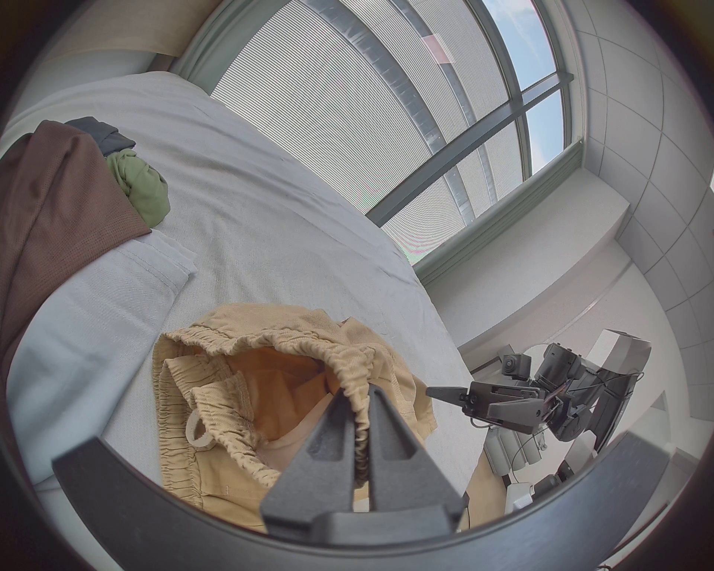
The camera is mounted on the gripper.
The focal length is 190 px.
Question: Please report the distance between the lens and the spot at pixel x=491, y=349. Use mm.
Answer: 2030 mm.

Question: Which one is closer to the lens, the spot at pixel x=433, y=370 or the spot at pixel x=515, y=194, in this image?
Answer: The spot at pixel x=433, y=370.

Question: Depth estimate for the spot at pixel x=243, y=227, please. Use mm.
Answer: 297 mm.

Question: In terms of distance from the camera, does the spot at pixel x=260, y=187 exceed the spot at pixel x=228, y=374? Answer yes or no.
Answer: Yes.

